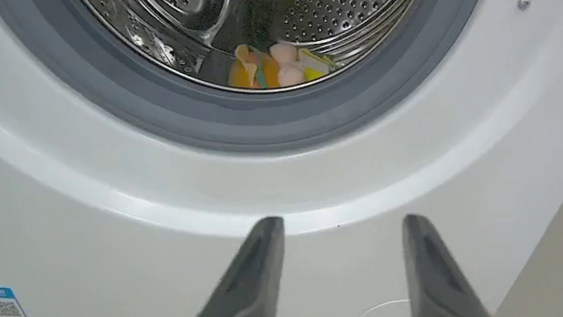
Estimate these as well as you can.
Give the depth of the spot at (345, 18) relative to the camera.
1: 68cm 2: 16cm 3: 42cm 4: 26cm
3
Give the depth of the spot at (70, 95) relative to the camera.
1: 17cm 2: 37cm 3: 172cm 4: 80cm
2
Give the depth of the spot at (12, 97) relative to the camera.
1: 10cm 2: 19cm 3: 72cm 4: 37cm
4
Give the depth of the spot at (167, 292) relative to the camera.
1: 47cm 2: 80cm
1
Give the depth of the spot at (378, 168) relative to the camera.
1: 19cm 2: 39cm
2
Give the depth of the spot at (354, 190) relative to the camera.
1: 40cm 2: 73cm 3: 133cm 4: 242cm
1
What depth would a depth sensor at the camera report for the spot at (417, 18)?
1: 98cm 2: 168cm 3: 57cm 4: 33cm
4
